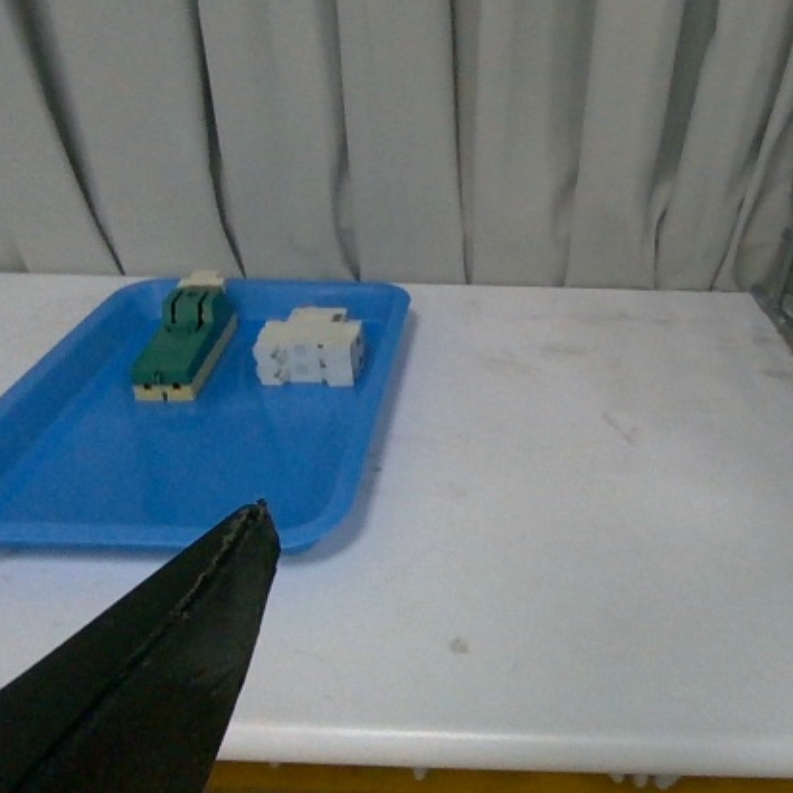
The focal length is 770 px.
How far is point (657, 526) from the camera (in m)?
0.480
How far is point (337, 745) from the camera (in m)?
0.355
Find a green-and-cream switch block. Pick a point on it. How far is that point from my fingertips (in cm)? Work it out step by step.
Where the fingertips would meet: at (572, 511), depth ≈ 10.2 cm
Green-and-cream switch block: at (183, 341), depth ≈ 60.6 cm
Ahead = object depth - fingertip depth = 60.6 - 10.2 = 50.4 cm
Right of the fingertips ≈ -26.3 cm
Down from the fingertips ≈ -2.8 cm
Straight-line distance = sqrt(ahead^2 + right^2 + down^2) = sqrt(50.4^2 + (-26.3)^2 + (-2.8)^2) = 56.9 cm
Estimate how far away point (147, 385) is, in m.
0.577
